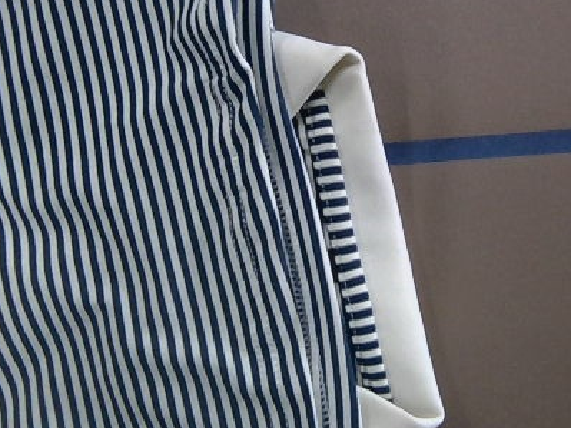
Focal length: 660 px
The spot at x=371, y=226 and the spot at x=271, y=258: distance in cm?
4.4 centimeters
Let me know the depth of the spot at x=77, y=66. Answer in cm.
27.9 centimeters
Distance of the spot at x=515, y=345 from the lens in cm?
27.7 centimeters
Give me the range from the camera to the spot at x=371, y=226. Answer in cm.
27.2 centimeters
